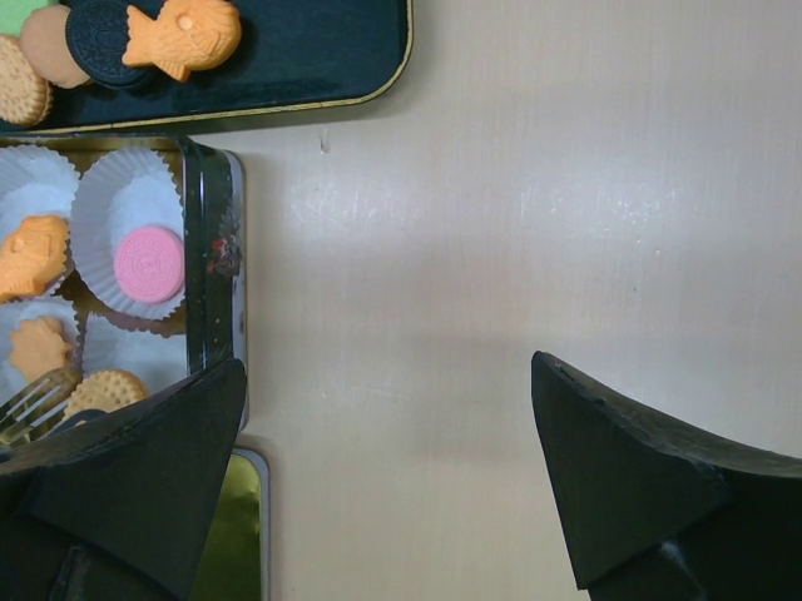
Q1. Answer up or down. In the frame, which way is the pink cookie at column 148, row 259 from the fish-shaped cookie at column 196, row 34?
A1. Down.

Q2. in the frame, does the black tray at column 310, row 53 sit left or right of the dark round cookie at column 98, row 21?
A2. Right.

Q3. Judging by the photo, is the black tray at column 310, row 53 more to the left or more to the right than the pink cookie at column 148, row 259?
A3. Right.

Q4. Moving the dark round cookie at column 98, row 21 toward the pink cookie at column 148, row 259: up or down, as seen in the picture?
A4. Down.

Q5. In the camera view, which horizontal direction from the gripper is the fish-shaped cookie at column 196, row 34 in?
A5. Left.

Q6. Up or down in the image: which way must the pink cookie at column 148, row 259 move to reach the black tray at column 310, row 53?
A6. Up.

